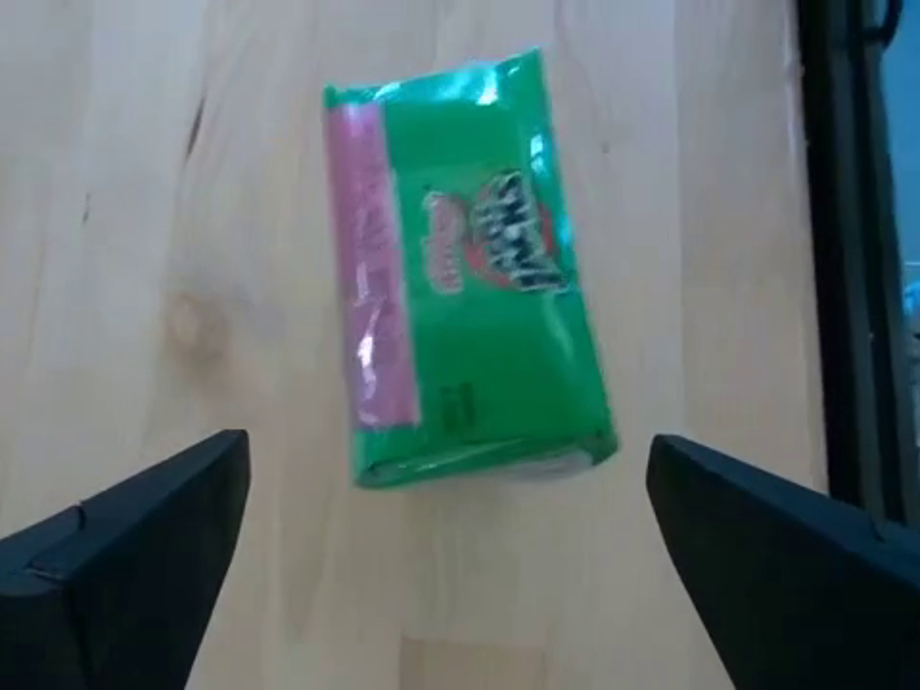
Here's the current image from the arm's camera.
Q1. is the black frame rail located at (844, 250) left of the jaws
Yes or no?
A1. no

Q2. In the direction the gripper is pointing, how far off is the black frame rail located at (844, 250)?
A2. 12.7 centimeters

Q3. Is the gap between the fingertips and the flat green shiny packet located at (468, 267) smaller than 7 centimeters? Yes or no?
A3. yes

